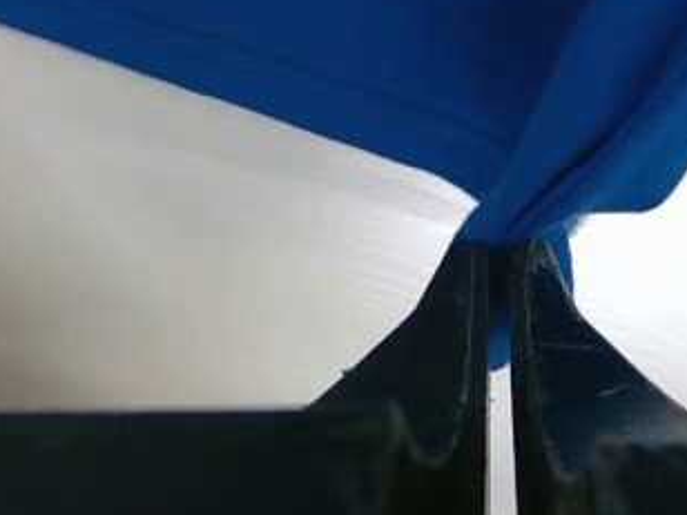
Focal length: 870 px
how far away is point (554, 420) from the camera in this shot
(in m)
Maybe 0.075 meters.
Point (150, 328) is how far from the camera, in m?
I'd say 0.293 meters.
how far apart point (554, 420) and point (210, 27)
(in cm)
Best guess: 17.7 centimeters.
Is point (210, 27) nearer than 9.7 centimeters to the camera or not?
No
